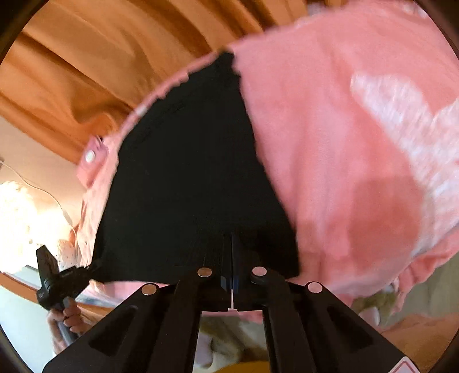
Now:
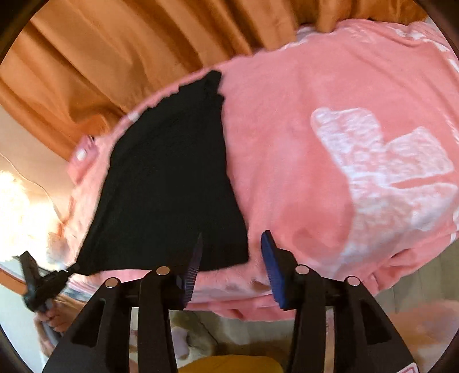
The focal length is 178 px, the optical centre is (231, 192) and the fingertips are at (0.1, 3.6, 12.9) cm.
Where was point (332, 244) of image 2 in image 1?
[404, 237]
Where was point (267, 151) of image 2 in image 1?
[306, 126]
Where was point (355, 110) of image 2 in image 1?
[394, 76]
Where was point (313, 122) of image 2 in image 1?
[354, 90]
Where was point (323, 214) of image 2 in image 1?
[389, 201]
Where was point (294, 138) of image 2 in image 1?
[335, 109]
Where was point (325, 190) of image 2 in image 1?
[387, 171]
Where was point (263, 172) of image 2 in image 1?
[306, 151]
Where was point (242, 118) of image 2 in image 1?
[268, 93]
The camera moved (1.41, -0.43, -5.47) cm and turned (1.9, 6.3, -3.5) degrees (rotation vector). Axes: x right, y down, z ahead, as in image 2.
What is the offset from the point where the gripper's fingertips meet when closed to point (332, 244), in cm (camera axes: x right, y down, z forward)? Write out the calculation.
In image 1: (404, 237)
Lens distortion: too large to triangulate
Estimated depth ≈ 14.2 cm
Right of the camera ≈ 9.6 cm
Down from the camera ≈ 4.9 cm
From the fingertips = (right, down, depth) - fingertips = (9.6, 4.9, 14.2) - (0.1, 3.6, 12.9) = (9.5, 1.3, 1.3) cm
Is that point where the fingertips would close? no
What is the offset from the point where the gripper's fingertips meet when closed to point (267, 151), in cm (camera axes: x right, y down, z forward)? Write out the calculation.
In image 1: (306, 126)
Lens distortion: too large to triangulate
Estimated depth ≈ 21.7 cm
Right of the camera ≈ 4.6 cm
Down from the camera ≈ -5.2 cm
From the fingertips = (right, down, depth) - fingertips = (4.6, -5.2, 21.7) - (0.1, 3.6, 12.9) = (4.5, -8.8, 8.8) cm
Is that point where the fingertips would close? no
